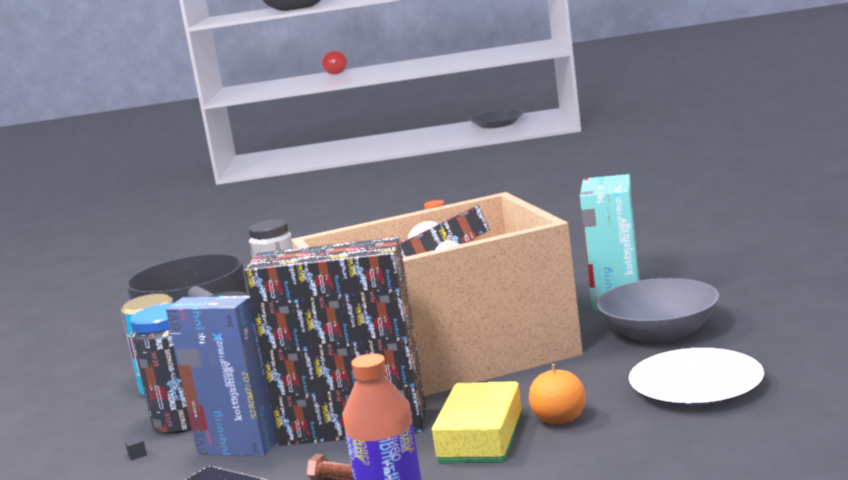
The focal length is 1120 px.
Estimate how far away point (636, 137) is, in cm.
253.9
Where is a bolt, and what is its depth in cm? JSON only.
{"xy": [327, 469], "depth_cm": 115.6}
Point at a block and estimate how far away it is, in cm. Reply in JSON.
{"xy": [135, 448], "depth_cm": 128.1}
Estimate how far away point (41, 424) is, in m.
1.422
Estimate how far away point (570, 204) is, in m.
2.071
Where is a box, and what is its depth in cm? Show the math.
Pixel: (329, 330)
Edge pixels: (261, 354), (413, 331)
Size in the image = sqrt((413 - 261)^2 + (354 - 331)^2) = 154 px
True size ≈ 16.9 cm
Depth = focal length * true size / size in the image = 1120 * 16.9 / 154 = 122.9 cm
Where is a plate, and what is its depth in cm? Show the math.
Pixel: (696, 375)
Edge pixels: (630, 376), (762, 376)
Size in the image = 762 - 630 = 132 px
True size ≈ 14.3 cm
Depth = focal length * true size / size in the image = 1120 * 14.3 / 132 = 121.3 cm
